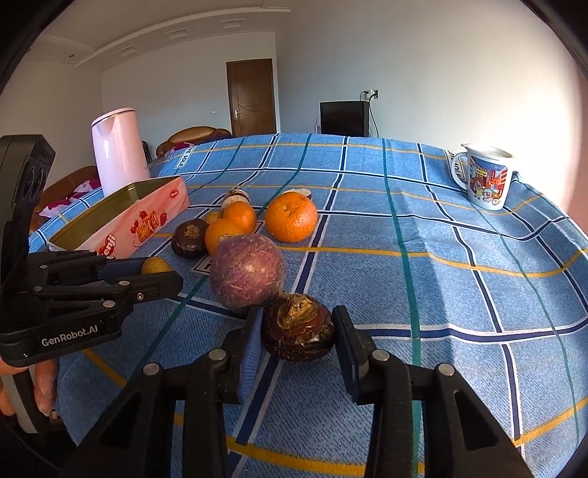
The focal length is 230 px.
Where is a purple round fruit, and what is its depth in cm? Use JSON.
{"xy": [248, 269], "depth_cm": 11.6}
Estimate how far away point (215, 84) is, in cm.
309.8
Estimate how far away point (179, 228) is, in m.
0.193
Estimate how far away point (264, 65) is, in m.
3.202
